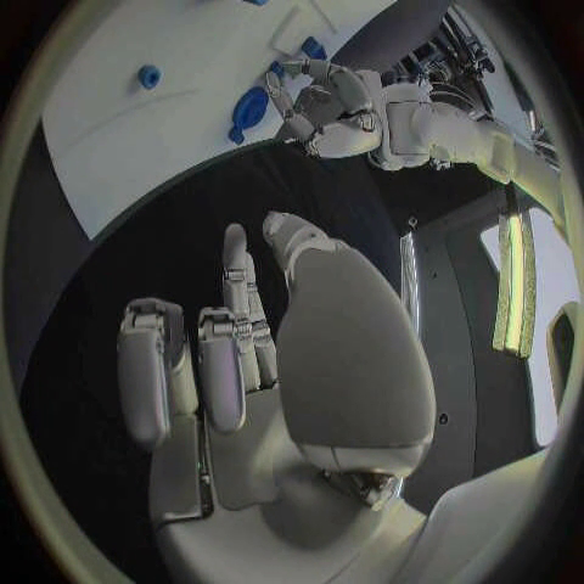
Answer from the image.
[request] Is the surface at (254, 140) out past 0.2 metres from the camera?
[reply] yes
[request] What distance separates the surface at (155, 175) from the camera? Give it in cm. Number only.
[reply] 14.4
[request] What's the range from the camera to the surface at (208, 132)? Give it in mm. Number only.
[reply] 168
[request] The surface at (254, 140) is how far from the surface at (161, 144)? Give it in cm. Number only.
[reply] 22.0
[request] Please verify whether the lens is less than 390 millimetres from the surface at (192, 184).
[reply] yes
